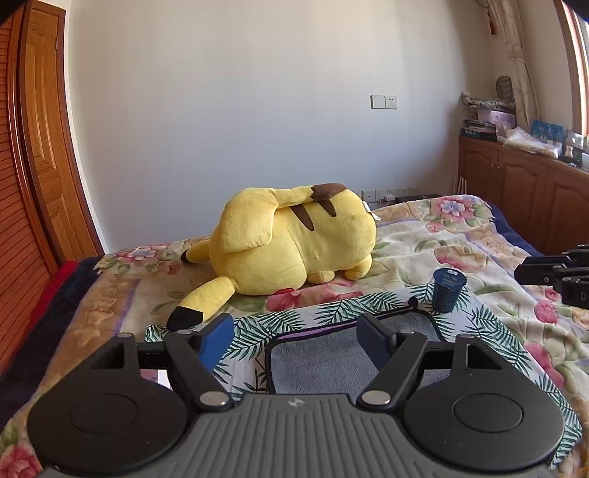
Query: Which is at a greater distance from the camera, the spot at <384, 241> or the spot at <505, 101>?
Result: The spot at <505, 101>
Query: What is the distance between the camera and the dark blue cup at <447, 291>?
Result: 429 mm
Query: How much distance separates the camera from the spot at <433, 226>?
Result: 796 mm
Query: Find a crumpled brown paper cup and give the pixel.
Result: Can't see any crumpled brown paper cup
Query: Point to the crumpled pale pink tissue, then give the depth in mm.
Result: Not in the image
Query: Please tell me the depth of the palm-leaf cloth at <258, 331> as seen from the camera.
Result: 472 mm
